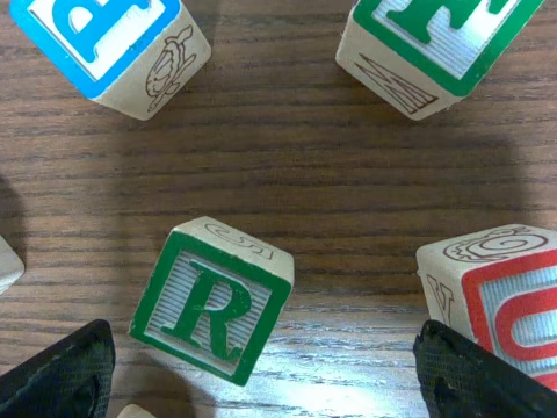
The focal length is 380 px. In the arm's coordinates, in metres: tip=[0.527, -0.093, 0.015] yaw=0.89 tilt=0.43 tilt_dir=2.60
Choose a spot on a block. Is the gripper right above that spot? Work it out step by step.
Block: at (216, 295)
Where the gripper would land: (257, 342)
Offset right in the picture ≈ -0.008 m
Offset up in the picture ≈ 0.015 m
Picture right, in the arm's axes = (cos(yaw), sin(yaw)) = (cos(0.89), sin(0.89)) = (0.629, 0.777)
Picture up, in the arm's axes = (-sin(yaw), cos(yaw)) = (-0.777, 0.629)
Move = offset right × picture right + offset up × picture up = -0.008 × (0.629, 0.777) + 0.015 × (-0.777, 0.629) = (-0.017, 0.003) m
Target = tip + move = (0.527, -0.093) + (-0.017, 0.003) = (0.510, -0.090) m
Distance to move = √((-0.017)² + 0.003²) = 0.017 m
Lined up (within 0.02 m)? 0.017 < 0.02, so yes
